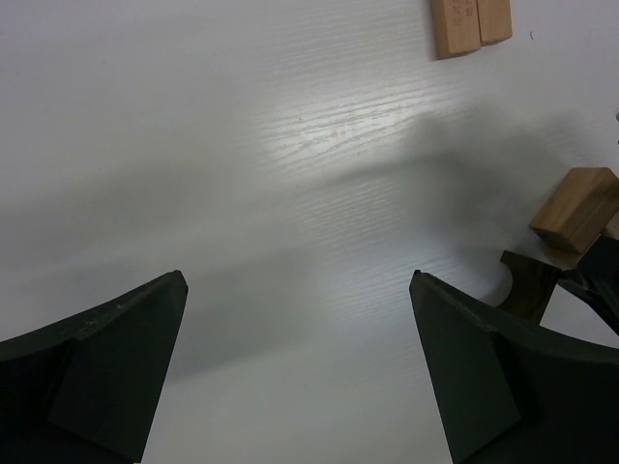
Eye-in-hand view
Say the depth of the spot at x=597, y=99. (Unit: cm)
Approx. 29.2 centimetres.
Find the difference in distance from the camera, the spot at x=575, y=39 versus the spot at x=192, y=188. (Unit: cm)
Approx. 3.8 centimetres.
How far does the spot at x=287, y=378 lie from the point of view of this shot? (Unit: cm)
Approx. 27.7 centimetres.
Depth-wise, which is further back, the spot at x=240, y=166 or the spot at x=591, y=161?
The spot at x=591, y=161.
